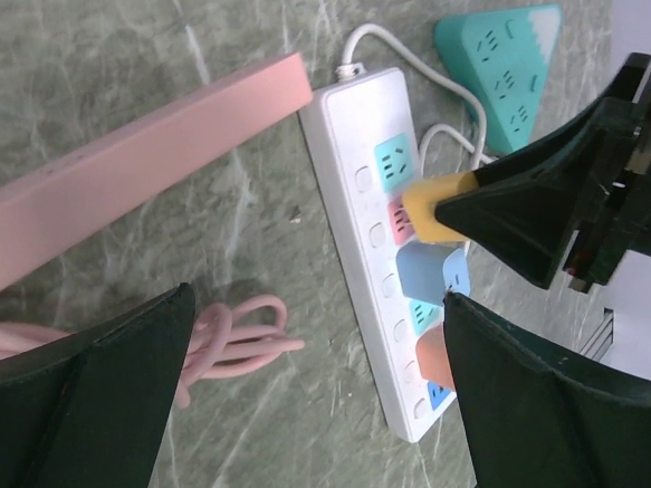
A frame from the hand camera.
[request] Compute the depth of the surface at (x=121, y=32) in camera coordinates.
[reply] Roughly 21.4 centimetres from the viewpoint.
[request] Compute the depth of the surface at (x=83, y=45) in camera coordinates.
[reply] Roughly 20.4 centimetres from the viewpoint.
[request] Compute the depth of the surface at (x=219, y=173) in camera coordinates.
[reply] Roughly 25.7 centimetres from the viewpoint.
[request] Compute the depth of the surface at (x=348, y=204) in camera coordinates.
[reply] Roughly 28.8 centimetres from the viewpoint.
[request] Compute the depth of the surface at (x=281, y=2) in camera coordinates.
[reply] Roughly 26.8 centimetres from the viewpoint.
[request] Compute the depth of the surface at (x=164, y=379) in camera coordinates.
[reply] Roughly 12.6 centimetres from the viewpoint.
